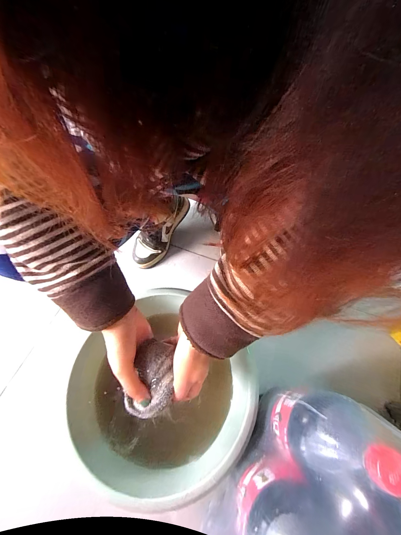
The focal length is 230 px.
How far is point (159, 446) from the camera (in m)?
0.380
